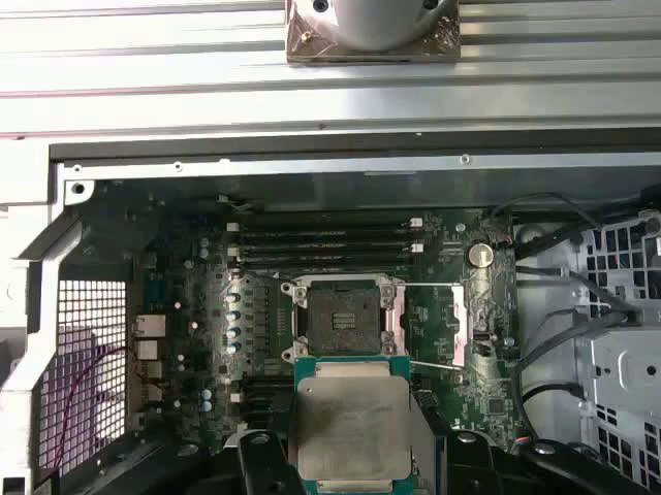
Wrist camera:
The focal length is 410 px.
Query: How far are the cpu at (350, 414) and the spot at pixel (578, 438) from each other? Roughly is fine.
Result: 0.29 m
Query: How far are the spot at pixel (275, 149) and the spot at pixel (45, 226) from each other? Roughly is fine.
Result: 0.12 m
Query: How far are the spot at pixel (154, 428) and the spot at pixel (205, 193) from each other? Roughly is fine.
Result: 0.19 m
Query: How far are the spot at pixel (611, 61) and the spot at pixel (498, 466) from each other? Roughly is fine.
Result: 0.41 m
